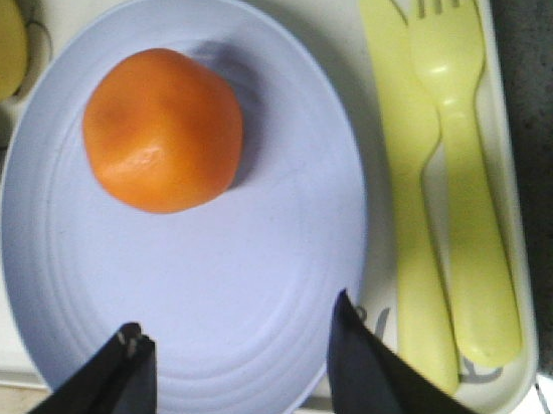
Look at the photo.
<question>Hey, how wide's the orange in mm?</question>
<answer>69</answer>
<question>What is the direct line distance between the orange at (163,122) and the plate at (232,279) in mm?</question>
<answer>93</answer>
